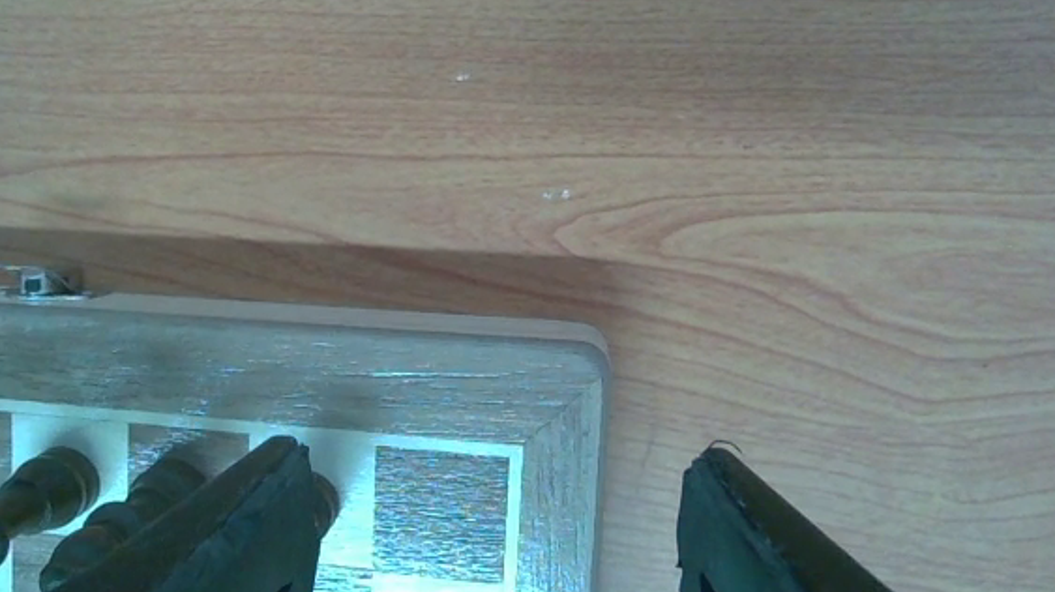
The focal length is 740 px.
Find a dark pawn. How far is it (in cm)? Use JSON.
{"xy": [171, 478], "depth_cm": 16.8}
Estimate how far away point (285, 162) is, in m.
0.192
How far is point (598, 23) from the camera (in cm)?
18.1
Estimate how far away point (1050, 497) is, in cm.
17.7
